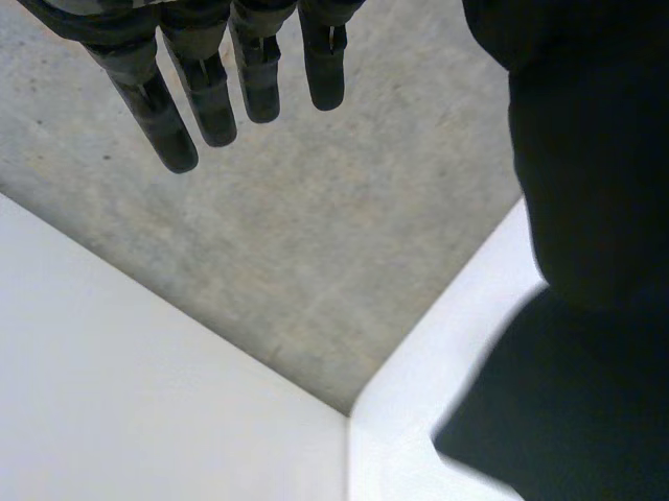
Operator: Could you check if the surface at (x=41, y=179) is closer to the camera than 130 centimeters?
A) No
B) Yes
Robot: B)
Operator: How far back from the lens is the surface at (x=168, y=406)?
A) 27.1 centimeters
B) 42.2 centimeters
Robot: B)
Operator: Distance between the surface at (x=337, y=237) and the surface at (x=41, y=179) please
A) 18.5 centimeters
B) 40.3 centimeters
Robot: B)
Operator: how far the surface at (x=259, y=474) from the surface at (x=287, y=237)
A) 16.2 centimeters
B) 28.3 centimeters
C) 9.3 centimeters
Robot: B)
Operator: Farther one, the surface at (x=287, y=237) or the surface at (x=259, y=474)?
A) the surface at (x=287, y=237)
B) the surface at (x=259, y=474)
Robot: A)
Operator: distance from camera to the surface at (x=292, y=148)?
A) 52.2 centimeters
B) 105.2 centimeters
C) 212.1 centimeters
D) 25.9 centimeters
Robot: A)
Operator: I'd like the distance from the camera to the surface at (x=398, y=115).
A) 33.4 centimeters
B) 50.7 centimeters
Robot: B)
